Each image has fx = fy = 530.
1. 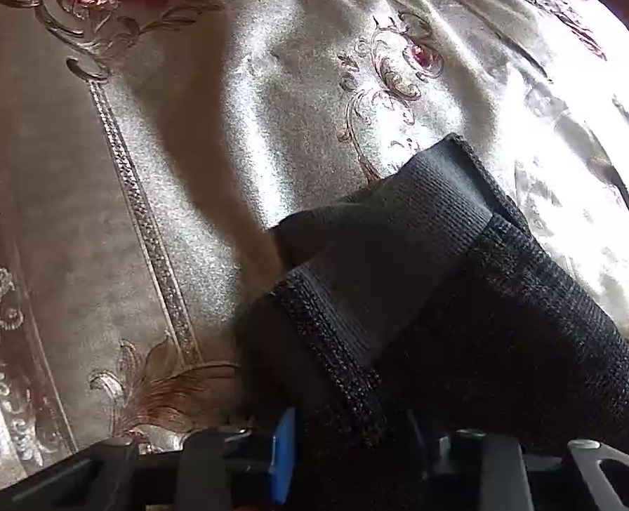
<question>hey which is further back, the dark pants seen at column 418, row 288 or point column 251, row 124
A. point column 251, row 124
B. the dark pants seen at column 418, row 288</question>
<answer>A</answer>
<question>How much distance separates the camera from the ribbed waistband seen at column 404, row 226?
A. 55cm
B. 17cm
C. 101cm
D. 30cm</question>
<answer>B</answer>
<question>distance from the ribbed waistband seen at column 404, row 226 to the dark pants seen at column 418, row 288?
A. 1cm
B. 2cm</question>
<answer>B</answer>
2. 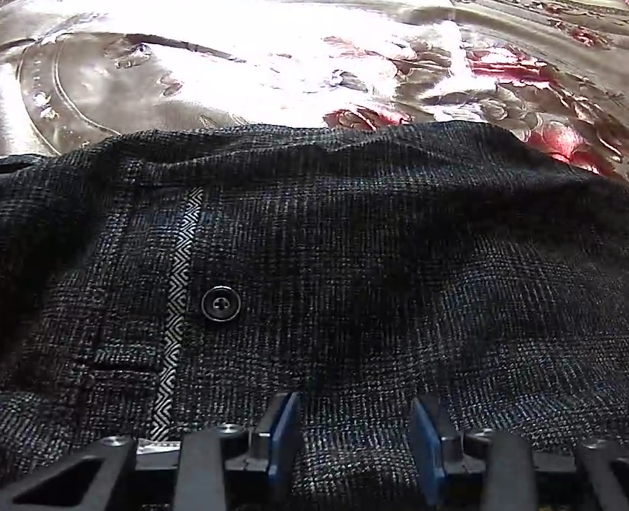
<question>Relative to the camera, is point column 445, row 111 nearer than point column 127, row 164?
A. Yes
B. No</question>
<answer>B</answer>
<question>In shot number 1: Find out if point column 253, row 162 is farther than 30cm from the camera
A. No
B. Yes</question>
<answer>A</answer>
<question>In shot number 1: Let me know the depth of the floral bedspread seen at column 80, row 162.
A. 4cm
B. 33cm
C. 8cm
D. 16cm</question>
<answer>D</answer>
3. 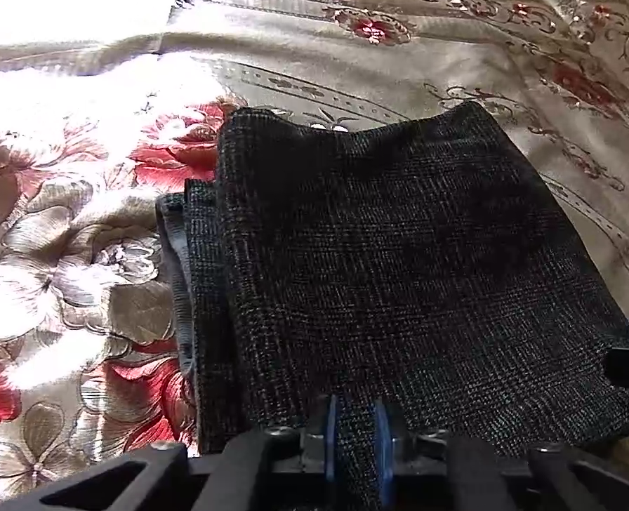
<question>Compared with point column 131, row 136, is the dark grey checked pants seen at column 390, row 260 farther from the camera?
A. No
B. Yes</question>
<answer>A</answer>
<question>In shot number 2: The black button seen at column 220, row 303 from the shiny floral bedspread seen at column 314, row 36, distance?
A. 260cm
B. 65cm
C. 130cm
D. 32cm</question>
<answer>D</answer>
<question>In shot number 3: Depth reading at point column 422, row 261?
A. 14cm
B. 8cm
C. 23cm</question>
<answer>C</answer>
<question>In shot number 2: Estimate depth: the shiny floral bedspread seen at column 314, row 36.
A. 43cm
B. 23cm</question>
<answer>A</answer>
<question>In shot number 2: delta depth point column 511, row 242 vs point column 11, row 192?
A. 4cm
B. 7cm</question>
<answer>A</answer>
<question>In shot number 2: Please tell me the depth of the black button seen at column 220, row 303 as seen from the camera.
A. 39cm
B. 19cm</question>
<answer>B</answer>
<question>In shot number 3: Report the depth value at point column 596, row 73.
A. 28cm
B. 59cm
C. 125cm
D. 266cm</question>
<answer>B</answer>
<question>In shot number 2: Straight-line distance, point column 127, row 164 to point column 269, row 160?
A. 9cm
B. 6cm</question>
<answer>B</answer>
